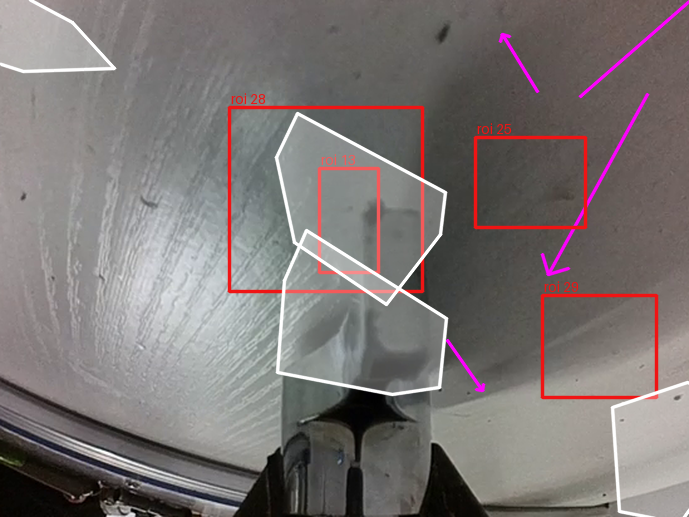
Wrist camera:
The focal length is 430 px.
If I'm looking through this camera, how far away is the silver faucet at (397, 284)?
about 0.058 m
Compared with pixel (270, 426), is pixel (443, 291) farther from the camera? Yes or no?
no
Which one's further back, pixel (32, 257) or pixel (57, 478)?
pixel (57, 478)
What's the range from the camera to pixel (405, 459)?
about 0.071 m
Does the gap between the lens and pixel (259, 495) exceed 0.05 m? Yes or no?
yes
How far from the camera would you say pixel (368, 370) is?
about 0.067 m
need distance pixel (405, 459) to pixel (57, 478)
about 0.547 m
